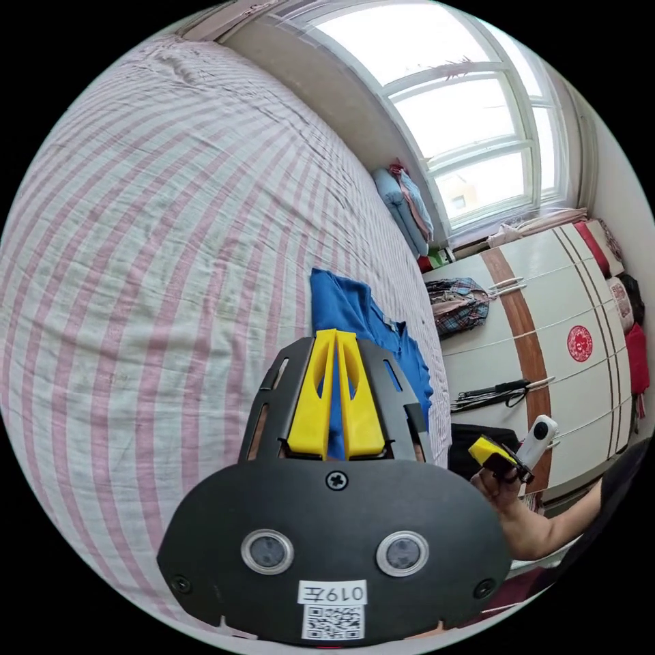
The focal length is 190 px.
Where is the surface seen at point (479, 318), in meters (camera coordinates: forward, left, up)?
(1.394, -1.330, 0.118)

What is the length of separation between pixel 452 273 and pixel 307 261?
207.8 centimetres

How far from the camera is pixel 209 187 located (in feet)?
0.535

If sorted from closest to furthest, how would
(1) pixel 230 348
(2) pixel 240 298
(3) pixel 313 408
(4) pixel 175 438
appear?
(3) pixel 313 408 → (4) pixel 175 438 → (1) pixel 230 348 → (2) pixel 240 298

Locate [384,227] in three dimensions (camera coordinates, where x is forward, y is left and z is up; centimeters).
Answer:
(76.6, -24.7, 46.6)

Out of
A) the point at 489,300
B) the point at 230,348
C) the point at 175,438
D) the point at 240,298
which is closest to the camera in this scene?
the point at 175,438

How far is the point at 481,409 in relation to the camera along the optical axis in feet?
4.200

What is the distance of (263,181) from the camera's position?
0.236 meters

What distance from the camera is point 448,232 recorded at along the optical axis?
1.825 m

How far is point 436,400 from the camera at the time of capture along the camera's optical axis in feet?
2.364

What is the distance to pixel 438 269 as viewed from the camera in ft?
6.232

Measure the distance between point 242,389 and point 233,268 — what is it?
0.125 m

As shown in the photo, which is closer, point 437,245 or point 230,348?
point 230,348

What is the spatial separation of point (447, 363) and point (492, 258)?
4.003ft

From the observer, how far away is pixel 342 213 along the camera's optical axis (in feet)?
1.421

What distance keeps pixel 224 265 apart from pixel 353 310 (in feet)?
0.727

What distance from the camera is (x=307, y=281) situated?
0.276 metres

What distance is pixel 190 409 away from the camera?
120 mm

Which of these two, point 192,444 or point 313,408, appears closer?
point 313,408

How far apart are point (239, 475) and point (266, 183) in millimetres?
350

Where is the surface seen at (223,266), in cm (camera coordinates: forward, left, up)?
(17.3, 10.9, 6.7)

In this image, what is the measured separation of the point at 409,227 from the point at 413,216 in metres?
0.087

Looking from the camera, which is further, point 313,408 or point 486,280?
point 486,280
